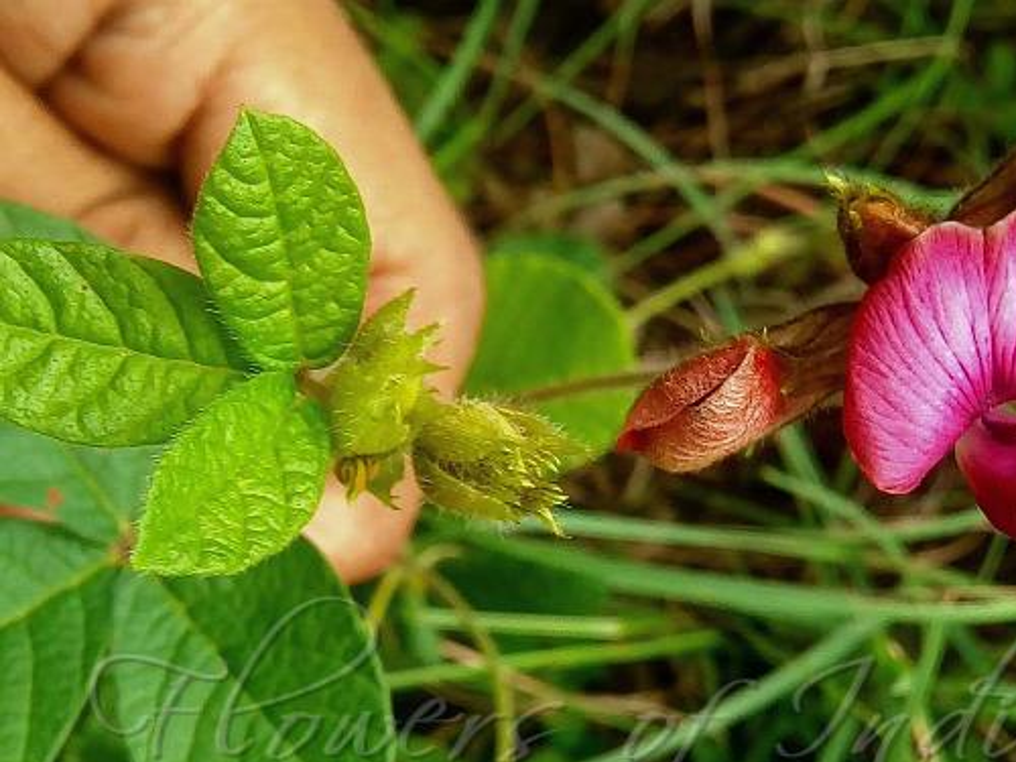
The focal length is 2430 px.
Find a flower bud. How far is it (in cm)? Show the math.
Position in the image: (738, 391)
Opposite edges: (624, 452), (848, 332)
Apparent size = sqrt((848 - 624)^2 + (452 - 332)^2) = 254 px
True size: about 1.7 cm
Distance from the camera = focal length * true size / apparent size = 2430 * 1.7 / 254 = 16.3 cm
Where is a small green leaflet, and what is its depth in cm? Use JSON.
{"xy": [255, 708], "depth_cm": 18.7}
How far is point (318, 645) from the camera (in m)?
0.184
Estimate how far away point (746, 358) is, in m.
0.164
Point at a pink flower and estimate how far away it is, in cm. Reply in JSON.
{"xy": [1002, 356], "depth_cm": 16.3}
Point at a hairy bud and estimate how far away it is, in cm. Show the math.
Position in the image: (490, 460)
Opposite edges: (415, 443), (557, 474)
Apparent size = sqrt((557 - 415)^2 + (474 - 443)^2) = 145 px
True size: about 1.0 cm
Distance from the camera = focal length * true size / apparent size = 2430 * 1.0 / 145 = 16.8 cm
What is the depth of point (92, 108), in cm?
21.7
